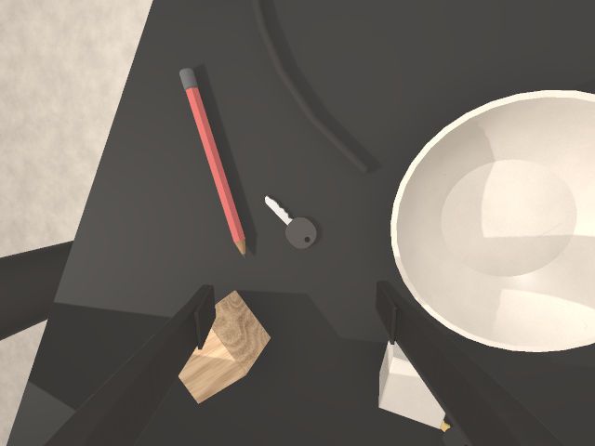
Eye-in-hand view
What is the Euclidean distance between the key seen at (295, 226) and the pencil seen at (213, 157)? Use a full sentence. The 3D distance between the key seen at (295, 226) and the pencil seen at (213, 157) comes to 7.4 cm.
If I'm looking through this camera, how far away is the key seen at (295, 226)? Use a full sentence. The key seen at (295, 226) lies at roughly 21.7 cm from the camera.
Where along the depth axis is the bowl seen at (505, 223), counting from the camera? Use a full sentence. Measured from the camera, the bowl seen at (505, 223) is 18.2 cm away.
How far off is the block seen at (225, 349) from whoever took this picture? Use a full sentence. The depth of the block seen at (225, 349) is 19.8 cm.
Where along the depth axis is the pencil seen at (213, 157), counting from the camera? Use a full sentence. The pencil seen at (213, 157) appears at a camera distance of 21.8 cm.
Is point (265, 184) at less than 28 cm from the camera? yes
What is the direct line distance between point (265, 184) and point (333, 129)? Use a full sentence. A straight line from point (265, 184) to point (333, 129) would be 5.9 cm long.
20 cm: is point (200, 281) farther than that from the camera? yes
